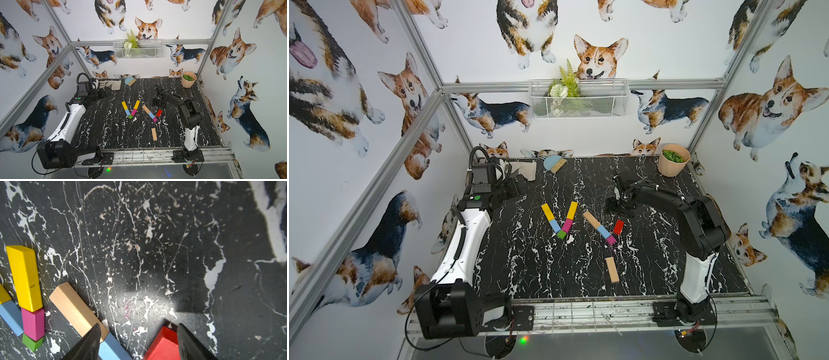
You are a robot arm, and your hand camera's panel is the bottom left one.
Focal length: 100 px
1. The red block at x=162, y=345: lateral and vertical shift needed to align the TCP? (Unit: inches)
1.0in right, 1.1in down
